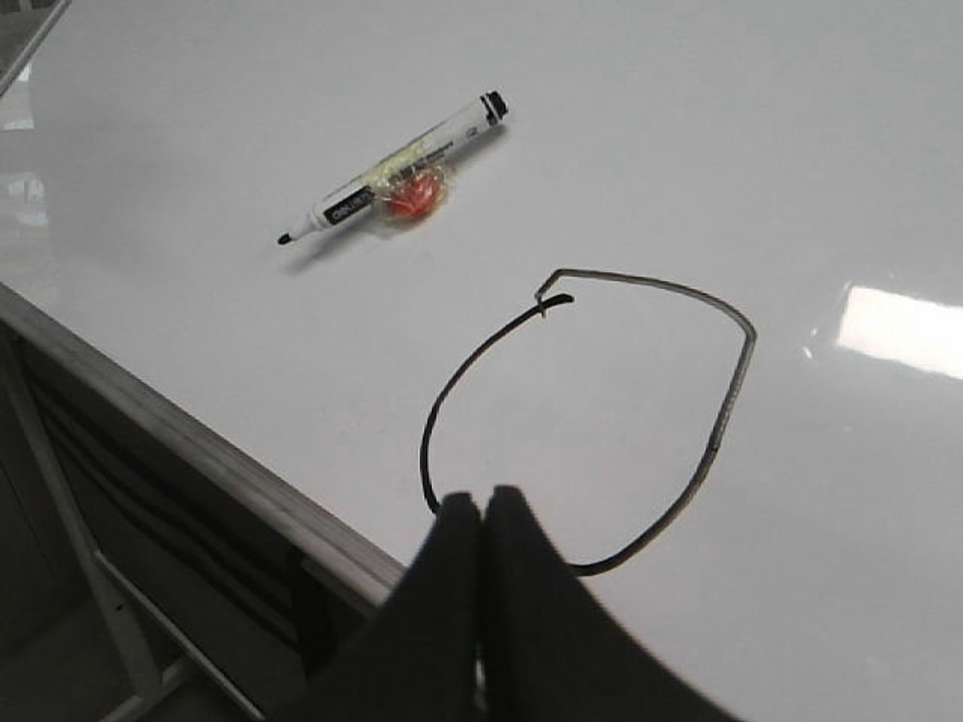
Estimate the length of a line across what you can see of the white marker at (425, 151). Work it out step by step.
Real span ≈ 13.8 cm
Edges: (281, 244), (503, 101)
Span in pixels = √((503 - 281)² + (244 - 101)²) = 264 px
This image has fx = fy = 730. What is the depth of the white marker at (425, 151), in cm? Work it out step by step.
Depth = focal length × real span / span in pixels = 730 × 13.8 / 264 = 38.2 cm
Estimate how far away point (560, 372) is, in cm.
32.2
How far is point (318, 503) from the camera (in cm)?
34.2
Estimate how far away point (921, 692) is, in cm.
23.1
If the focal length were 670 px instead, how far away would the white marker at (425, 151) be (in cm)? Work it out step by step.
Depth = focal length × real span / span in pixels = 670 × 13.8 / 264 = 35.0 cm
